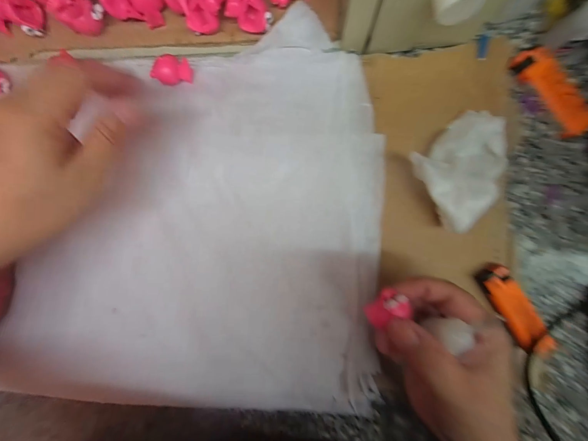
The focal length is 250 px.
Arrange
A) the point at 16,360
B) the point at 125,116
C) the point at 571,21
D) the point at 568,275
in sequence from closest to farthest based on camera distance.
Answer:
1. the point at 125,116
2. the point at 571,21
3. the point at 568,275
4. the point at 16,360

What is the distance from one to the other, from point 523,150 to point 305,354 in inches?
10.42

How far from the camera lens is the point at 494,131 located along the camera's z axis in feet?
0.685

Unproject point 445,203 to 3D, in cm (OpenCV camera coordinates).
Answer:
(11.6, -1.3, 19.1)

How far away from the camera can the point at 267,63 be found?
0.695 ft

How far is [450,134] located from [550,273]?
15.4 cm

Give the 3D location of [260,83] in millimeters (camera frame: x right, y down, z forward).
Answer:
(-29, -118, 214)

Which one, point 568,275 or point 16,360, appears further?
point 16,360

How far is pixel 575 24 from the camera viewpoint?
7.26 inches

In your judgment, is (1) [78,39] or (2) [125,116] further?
(1) [78,39]

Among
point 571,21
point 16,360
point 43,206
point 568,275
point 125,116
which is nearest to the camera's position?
point 43,206

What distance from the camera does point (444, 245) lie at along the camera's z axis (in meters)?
0.223

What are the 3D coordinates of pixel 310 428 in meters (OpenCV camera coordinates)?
(0.016, 0.212, 0.253)

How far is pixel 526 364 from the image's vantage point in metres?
0.218

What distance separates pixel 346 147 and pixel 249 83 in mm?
101

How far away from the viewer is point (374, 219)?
0.705 ft

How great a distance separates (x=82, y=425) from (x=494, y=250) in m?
0.459

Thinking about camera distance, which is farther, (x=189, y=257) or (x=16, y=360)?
(x=16, y=360)

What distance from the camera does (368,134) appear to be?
0.693 feet

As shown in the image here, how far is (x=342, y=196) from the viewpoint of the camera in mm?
216

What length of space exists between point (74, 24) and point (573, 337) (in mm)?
518

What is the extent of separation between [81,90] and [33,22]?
17.3 centimetres

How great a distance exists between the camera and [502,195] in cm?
22.3
